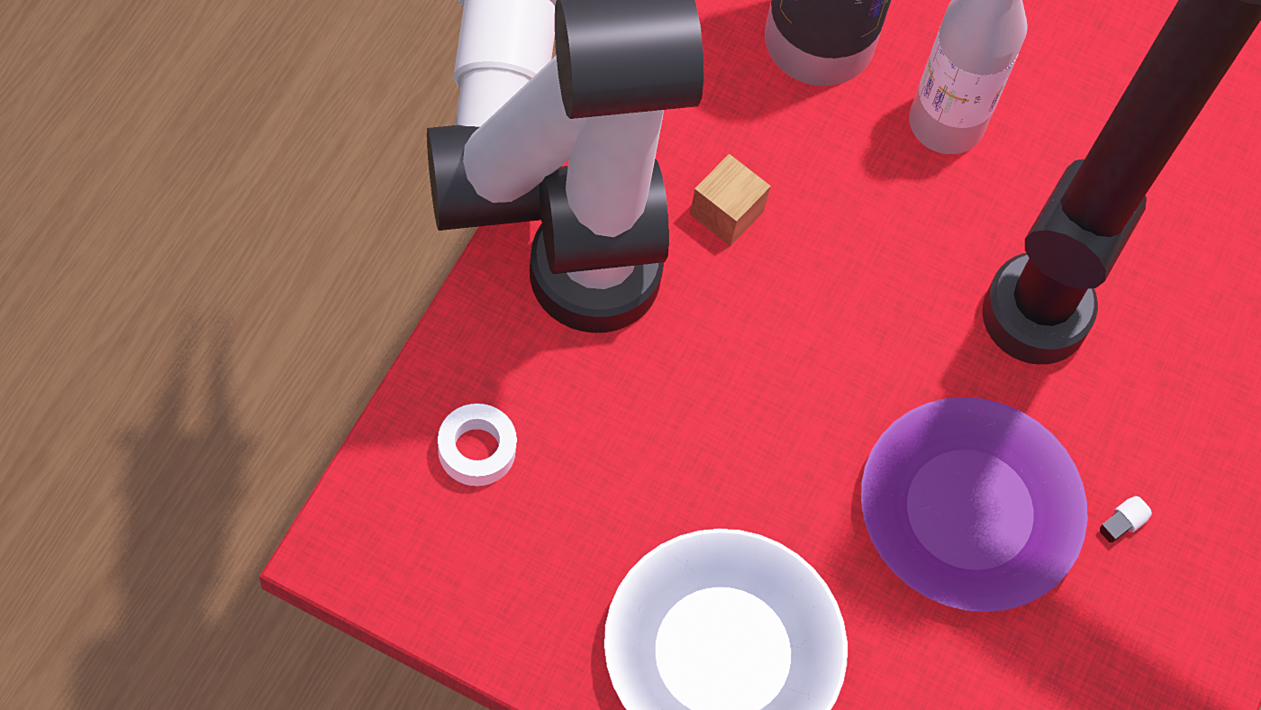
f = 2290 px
Quick check: how far is the plate at [725, 628] from the block at [730, 200]?
Answer:
About 0.32 meters.
Looking at this photo, is point [226, 514] farther from the camera than the plate at [725, 628]?
Answer:
yep
How far does the block at [730, 200] lie from the point of view of this shot?
Answer:
1.68 meters.
What distance is point [525, 549] from the camera at?
Answer:
Looks like 1.60 meters.
From where this photo was taken, how far away is the plug at [1126, 519]?
Answer:
Approximately 1.63 meters.
What's the range from the camera to point [878, 386]?
Answer:
Estimated at 1.67 meters.
Tell me the distance from the camera to point [1084, 499].
Answer:
Somewhere near 1.63 meters.
